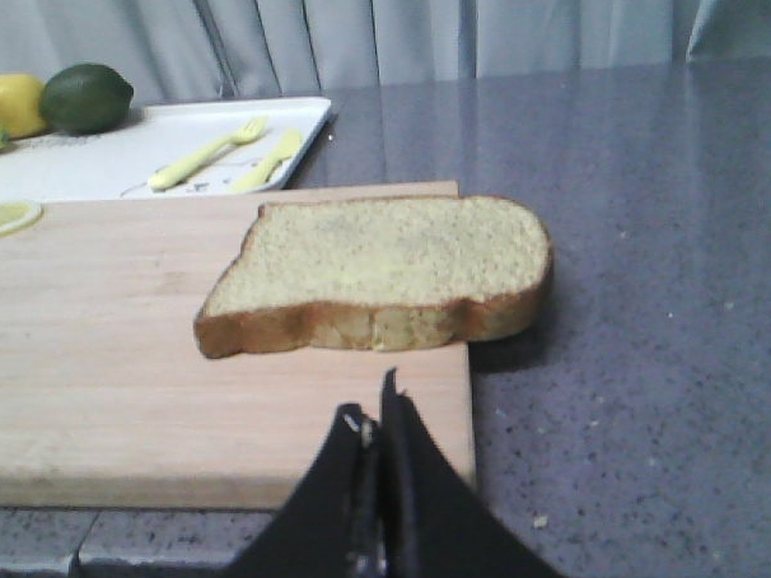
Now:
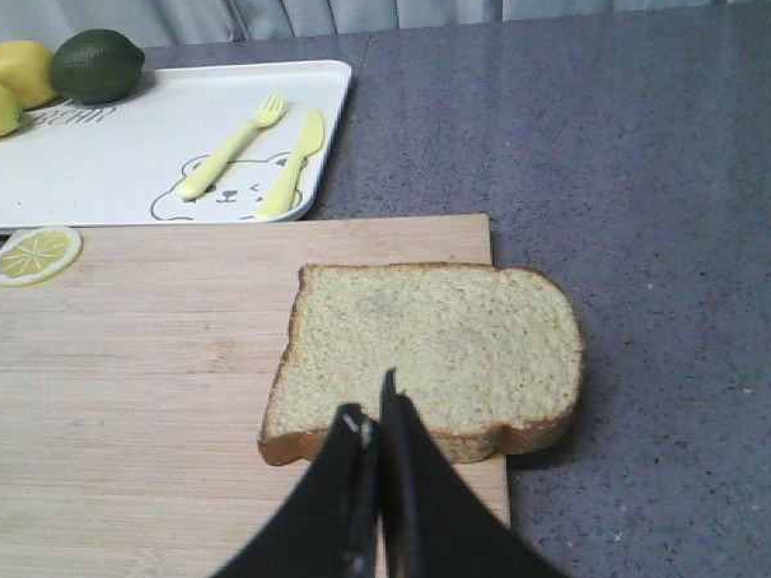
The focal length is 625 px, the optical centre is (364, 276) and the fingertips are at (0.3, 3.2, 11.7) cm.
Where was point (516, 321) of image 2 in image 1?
[480, 230]
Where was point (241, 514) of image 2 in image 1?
[167, 398]
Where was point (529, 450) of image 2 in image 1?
[493, 334]
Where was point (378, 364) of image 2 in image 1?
[332, 263]
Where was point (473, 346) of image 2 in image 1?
[435, 247]
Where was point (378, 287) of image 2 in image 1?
[339, 214]
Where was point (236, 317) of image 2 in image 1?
[190, 256]
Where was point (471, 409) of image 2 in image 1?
[429, 288]
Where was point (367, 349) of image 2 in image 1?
[322, 253]
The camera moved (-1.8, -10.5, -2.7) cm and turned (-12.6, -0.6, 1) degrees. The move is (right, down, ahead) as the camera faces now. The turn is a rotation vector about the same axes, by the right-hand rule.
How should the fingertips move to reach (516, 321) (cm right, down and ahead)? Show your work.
Same point in image 1: (480, 230)
Lens distortion: small
Without the rotation = (480, 230) rotated by (12.6, 0.6, -1) degrees = (490, 85)
Shift in y = 85 − 321 = -236 px
Pixels from centre = 85 − 276 = -191 px
Depth = (focal length × move down − pixels from centre × move ahead) ÷ shift = (625 × (-10.5) − (-191) × (-2.7)) ÷ (-236) = (-6562.5 − 515.7) ÷ (-236) = -7078.2 ÷ (-236) = 30.0 cm
Right of the camera = (x − centre x) × depth ÷ focal length = (516 − 364) × 30.0 ÷ 625 = 7.3 cm
Down from the camera = (y − centre y) × depth ÷ focal length = (321 − 276) × 30.0 ÷ 625 = 2.2 cm
Offset = (right, down, depth) − fingertips = (7.3, 2.2, 30.0) − (0.3, 3.2, 11.7) = (7.0, -1.0, 18.3) cm
Between the fingers? no
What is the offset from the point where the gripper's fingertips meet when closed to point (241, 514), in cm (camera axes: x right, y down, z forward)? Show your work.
Same point in image 1: (167, 398)
Lens distortion: small
Without the rotation = (167, 398) rotated by (12.6, 0.6, -1) degrees = (179, 262)
Shift in y = 262 − 514 = -252 px
Pixels from centre = 262 − 276 = -14 px
Depth = (focal length × move down − pixels from centre × move ahead) ÷ shift = (625 × (-10.5) − (-14) × (-2.7)) ÷ (-252) = (-6562.5 − 37.8) ÷ (-252) = -6600.3 ÷ (-252) = 26.2 cm
Right of the camera = (x − centre x) × depth ÷ focal length = (241 − 364) × 26.2 ÷ 625 = -5.2 cm
Down from the camera = (y − centre y) × depth ÷ focal length = (514 − 276) × 26.2 ÷ 625 = 10.0 cm
Offset = (right, down, depth) − fingertips = (-5.2, 10.0, 26.2) − (0.3, 3.2, 11.7) = (-5.5, 6.8, 14.5) cm
Between the fingers? no
